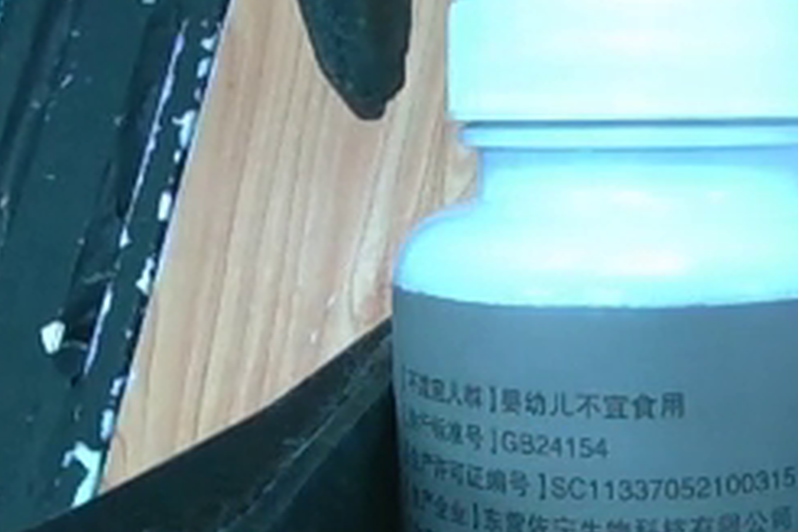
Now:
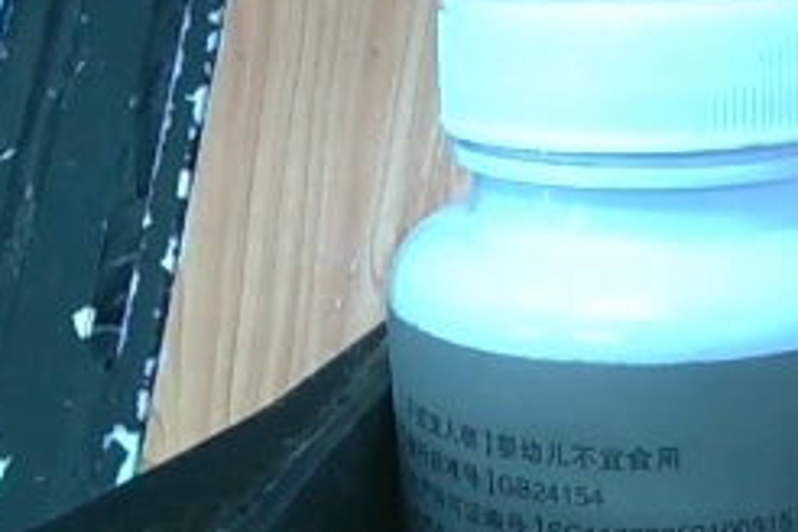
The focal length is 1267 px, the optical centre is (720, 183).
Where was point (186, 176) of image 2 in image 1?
[168, 199]
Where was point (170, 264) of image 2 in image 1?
[145, 285]
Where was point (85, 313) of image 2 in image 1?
[54, 327]
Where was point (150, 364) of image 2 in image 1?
[118, 384]
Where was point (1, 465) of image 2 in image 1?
out of view
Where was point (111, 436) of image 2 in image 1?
[72, 454]
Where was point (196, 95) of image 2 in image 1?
[183, 119]
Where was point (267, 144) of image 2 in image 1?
[252, 174]
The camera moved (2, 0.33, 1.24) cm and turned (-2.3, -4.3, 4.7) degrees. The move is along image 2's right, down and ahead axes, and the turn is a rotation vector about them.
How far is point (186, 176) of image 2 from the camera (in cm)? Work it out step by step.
In image 1: (168, 199)
Lens distortion: small
Without the rotation = (168, 199) rotated by (2.3, 4.3, -4.7) degrees = (279, 188)
Disparity in x = 279 − 186 = 93 px
Pixels from centre = 279 − 720 = -441 px
Depth = (focal length × move right − pixels from centre × move ahead) / disparity = (1267 × 2 − (-441) × 1.24) / 93 = (2534 − (-546.84)) / 93 = 3080.84 / 93 = 33.1 cm
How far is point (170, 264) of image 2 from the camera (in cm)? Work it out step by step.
In image 1: (145, 285)
Lens distortion: small
Without the rotation = (145, 285) rotated by (2.3, 4.3, -4.7) degrees = (265, 273)
Disparity in x = 265 − 170 = 95 px
Pixels from centre = 265 − 720 = -455 px
Depth = (focal length × move right − pixels from centre × move ahead) / disparity = (1267 × 2 − (-455) × 1.24) / 95 = (2534 − (-564.2)) / 95 = 3098.2 / 95 = 32.6 cm
